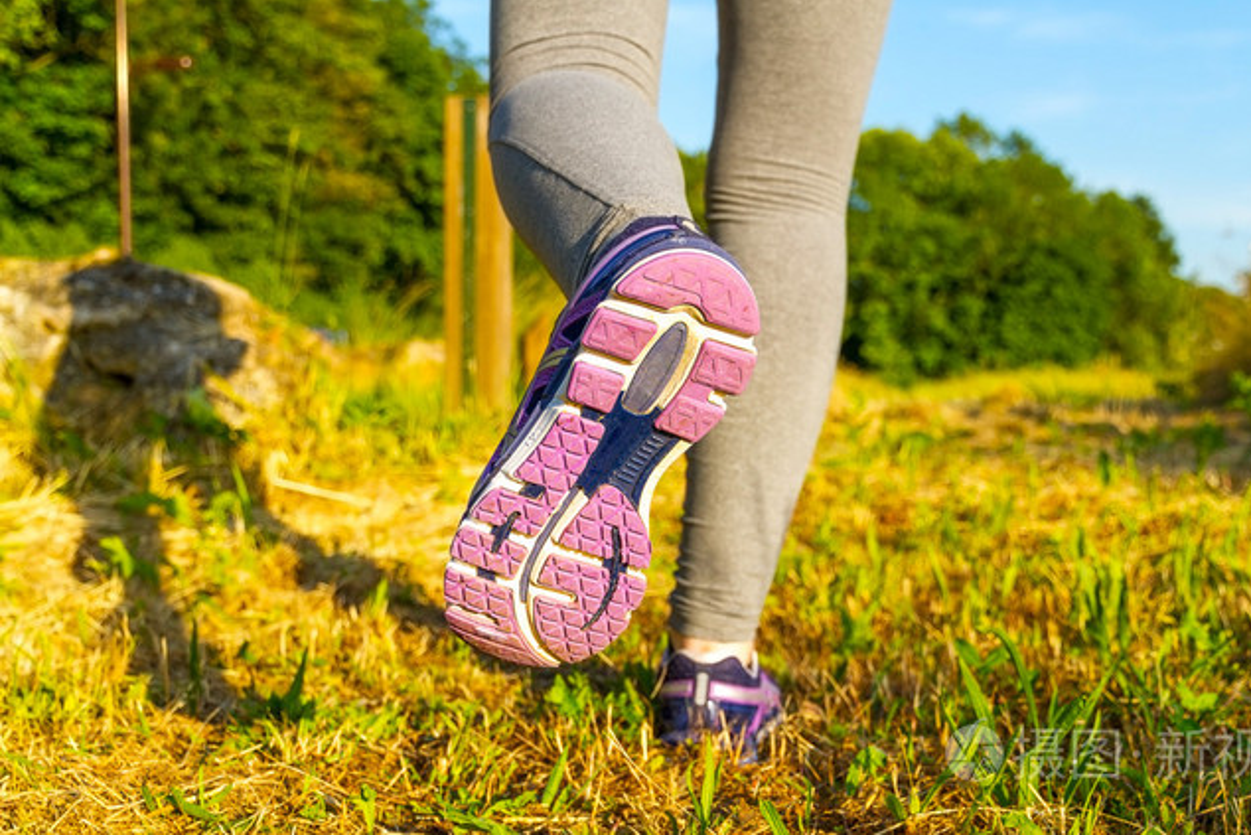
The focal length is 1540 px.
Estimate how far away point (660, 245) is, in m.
0.797
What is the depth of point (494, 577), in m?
0.839
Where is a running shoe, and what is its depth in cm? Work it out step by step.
Location: (600, 445)
Endpoints: (498, 654), (703, 235)
Apparent size = √((703 − 498)² + (654 − 235)²) = 466 px
Actual size ≈ 25.0 cm
Distance from the camera = focal length × actual size ÷ apparent size = 1540 × 25.0 ÷ 466 = 82.6 cm
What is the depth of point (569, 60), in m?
0.910
